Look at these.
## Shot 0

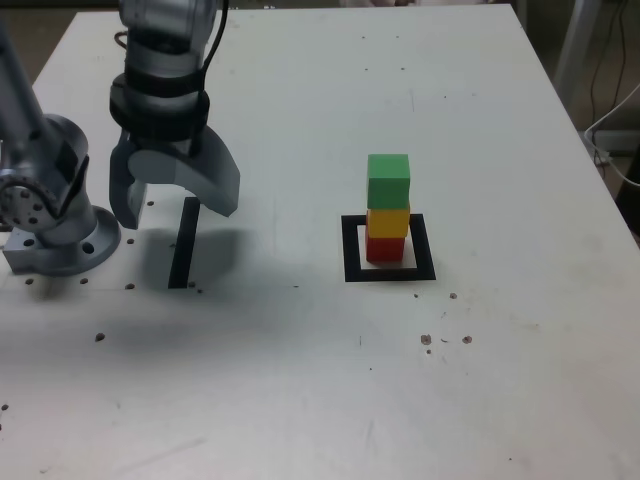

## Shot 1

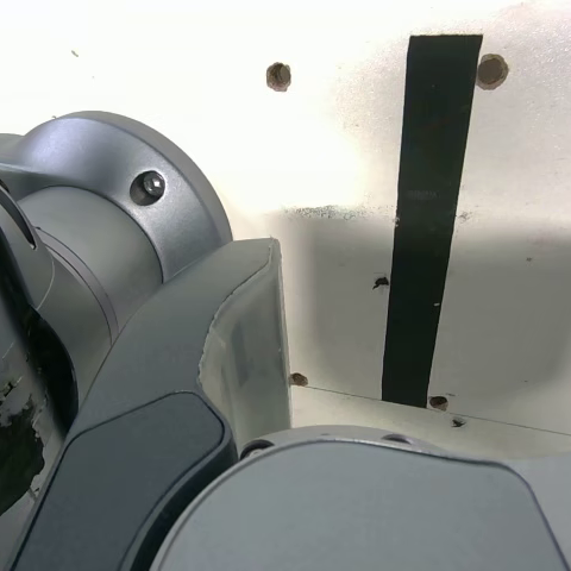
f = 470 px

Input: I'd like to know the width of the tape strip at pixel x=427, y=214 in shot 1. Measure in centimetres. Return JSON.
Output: {"result_cm": 2.0}
